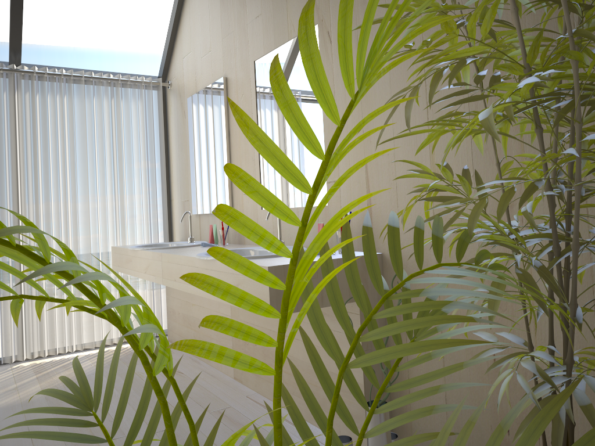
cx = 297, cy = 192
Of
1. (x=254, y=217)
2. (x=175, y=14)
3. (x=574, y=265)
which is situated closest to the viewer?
(x=574, y=265)

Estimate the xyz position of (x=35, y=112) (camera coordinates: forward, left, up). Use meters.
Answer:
(3.68, 1.88, 0.57)

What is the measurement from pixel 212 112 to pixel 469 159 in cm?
213

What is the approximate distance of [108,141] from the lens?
13.0 ft

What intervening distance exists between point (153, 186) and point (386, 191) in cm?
256

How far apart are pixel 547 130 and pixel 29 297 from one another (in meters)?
0.96

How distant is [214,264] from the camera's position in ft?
7.23

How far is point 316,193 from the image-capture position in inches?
16.5

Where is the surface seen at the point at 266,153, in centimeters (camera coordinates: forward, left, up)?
(35, 2, 3)

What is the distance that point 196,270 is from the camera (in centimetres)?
238

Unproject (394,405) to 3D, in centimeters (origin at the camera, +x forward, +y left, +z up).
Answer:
(60, -11, -25)

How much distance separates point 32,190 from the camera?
3.68m

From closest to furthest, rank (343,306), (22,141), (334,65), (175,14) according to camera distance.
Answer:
(343,306), (334,65), (22,141), (175,14)

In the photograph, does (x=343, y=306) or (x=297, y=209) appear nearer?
(x=343, y=306)

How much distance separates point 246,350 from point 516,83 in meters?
2.34

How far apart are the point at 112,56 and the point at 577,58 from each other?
14399 mm

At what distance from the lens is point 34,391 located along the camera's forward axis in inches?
118

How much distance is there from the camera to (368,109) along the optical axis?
2138mm

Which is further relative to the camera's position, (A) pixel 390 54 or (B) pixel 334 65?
(B) pixel 334 65

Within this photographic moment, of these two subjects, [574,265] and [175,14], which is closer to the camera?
[574,265]

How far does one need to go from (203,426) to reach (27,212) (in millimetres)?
2148

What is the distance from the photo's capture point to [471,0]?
0.98 metres

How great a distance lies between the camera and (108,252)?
3.88m
